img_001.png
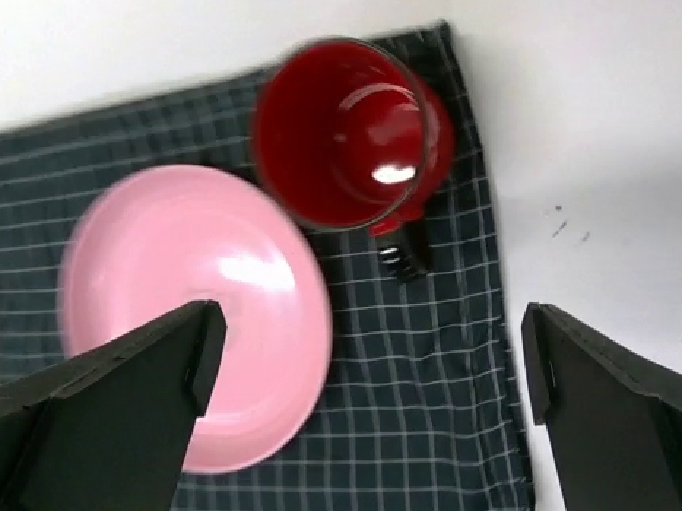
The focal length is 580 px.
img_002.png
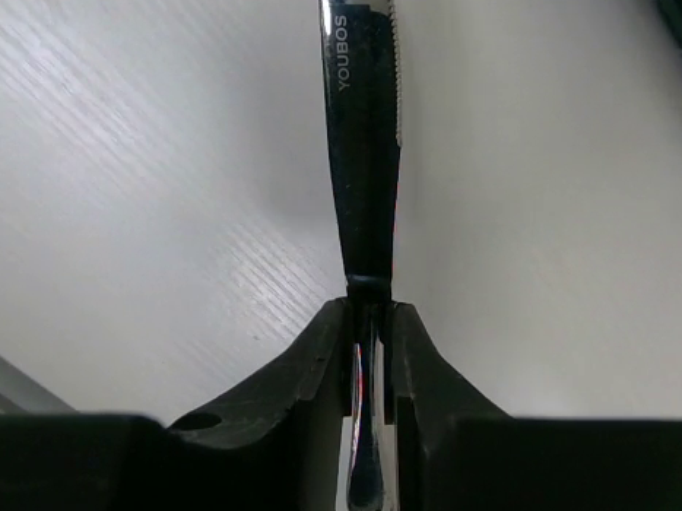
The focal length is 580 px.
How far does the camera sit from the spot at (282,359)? 10.5cm
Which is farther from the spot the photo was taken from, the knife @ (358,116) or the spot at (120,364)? the spot at (120,364)
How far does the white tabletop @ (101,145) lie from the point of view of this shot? 16.1cm
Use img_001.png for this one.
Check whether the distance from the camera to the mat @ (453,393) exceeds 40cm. nope
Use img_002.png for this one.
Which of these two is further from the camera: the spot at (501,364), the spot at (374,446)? the spot at (501,364)
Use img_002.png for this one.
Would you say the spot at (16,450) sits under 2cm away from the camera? nope
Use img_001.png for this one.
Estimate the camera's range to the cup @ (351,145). 33.6cm
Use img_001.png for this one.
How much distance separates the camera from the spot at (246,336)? 38.6cm
